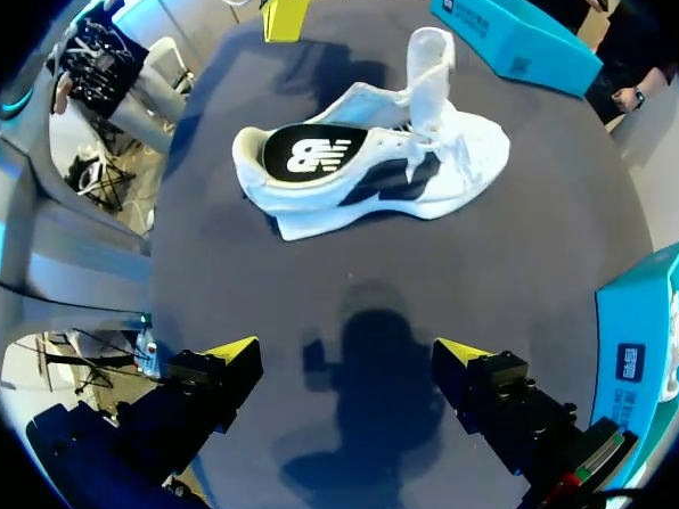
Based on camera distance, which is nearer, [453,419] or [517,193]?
[453,419]

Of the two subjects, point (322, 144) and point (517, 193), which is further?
point (517, 193)

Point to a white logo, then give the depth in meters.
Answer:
(308, 156), 0.197 meters

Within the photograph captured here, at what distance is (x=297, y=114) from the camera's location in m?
0.307

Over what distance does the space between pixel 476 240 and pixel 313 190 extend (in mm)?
181

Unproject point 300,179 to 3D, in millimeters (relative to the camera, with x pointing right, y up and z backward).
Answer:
(-33, 63, -192)

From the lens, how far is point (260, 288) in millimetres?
257

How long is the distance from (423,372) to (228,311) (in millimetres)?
227

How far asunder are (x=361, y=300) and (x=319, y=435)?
6.47 inches

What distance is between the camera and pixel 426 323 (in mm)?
223

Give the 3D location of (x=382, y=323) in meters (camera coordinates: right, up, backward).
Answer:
(0.042, -0.070, -0.230)

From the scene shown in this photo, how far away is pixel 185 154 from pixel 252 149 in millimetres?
275

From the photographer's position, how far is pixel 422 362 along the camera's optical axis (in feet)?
0.704

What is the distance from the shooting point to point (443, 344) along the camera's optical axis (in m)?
0.095

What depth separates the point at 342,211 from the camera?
0.233 meters

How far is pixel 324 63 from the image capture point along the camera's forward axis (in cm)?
33.4

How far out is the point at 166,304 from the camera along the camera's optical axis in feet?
0.895
